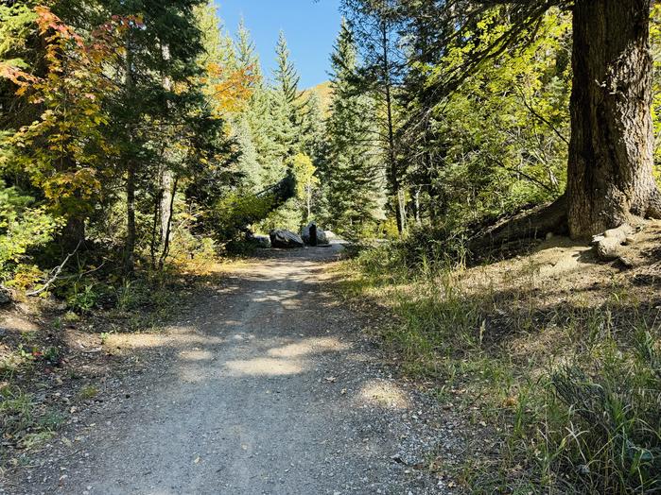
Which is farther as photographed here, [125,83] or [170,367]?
[125,83]

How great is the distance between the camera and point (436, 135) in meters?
11.6

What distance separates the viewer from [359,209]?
73.9ft

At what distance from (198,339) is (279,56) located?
134 feet

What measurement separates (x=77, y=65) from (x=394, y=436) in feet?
22.8

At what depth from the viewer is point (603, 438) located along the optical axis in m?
2.33

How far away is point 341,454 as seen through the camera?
3016 mm

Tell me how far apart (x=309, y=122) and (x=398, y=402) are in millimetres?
42083

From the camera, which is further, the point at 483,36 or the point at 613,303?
the point at 483,36

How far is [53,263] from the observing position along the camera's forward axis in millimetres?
6911

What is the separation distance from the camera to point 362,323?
633 centimetres

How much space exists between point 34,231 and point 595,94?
8046 millimetres

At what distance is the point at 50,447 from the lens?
316 cm

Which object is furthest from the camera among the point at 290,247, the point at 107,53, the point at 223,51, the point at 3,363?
the point at 223,51

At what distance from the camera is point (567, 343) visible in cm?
385

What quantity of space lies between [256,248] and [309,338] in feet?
45.2

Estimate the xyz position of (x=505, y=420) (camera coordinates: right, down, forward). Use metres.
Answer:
(1.40, 1.38, 3.06)

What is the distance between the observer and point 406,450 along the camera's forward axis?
9.90ft

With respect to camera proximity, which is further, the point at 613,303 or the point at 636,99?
the point at 636,99

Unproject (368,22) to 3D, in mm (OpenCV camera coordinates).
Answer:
(906, -5407, 9211)

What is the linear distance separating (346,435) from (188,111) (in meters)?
8.71

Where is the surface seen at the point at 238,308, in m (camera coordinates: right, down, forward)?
(-1.87, 1.24, 7.81)

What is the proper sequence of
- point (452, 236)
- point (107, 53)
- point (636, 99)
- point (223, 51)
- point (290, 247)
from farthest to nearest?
point (223, 51) > point (290, 247) > point (452, 236) > point (107, 53) > point (636, 99)
